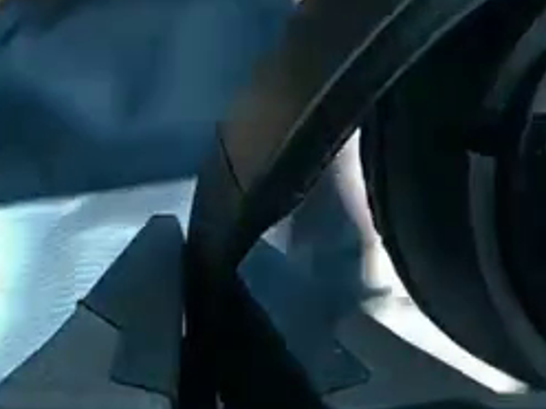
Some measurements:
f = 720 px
- more remote of the spot at pixel (280, 122) and the spot at pixel (476, 337): the spot at pixel (476, 337)
- more remote of the spot at pixel (388, 357) and the spot at pixel (478, 115): the spot at pixel (478, 115)
- measured depth of the spot at pixel (256, 352): 7.5 cm
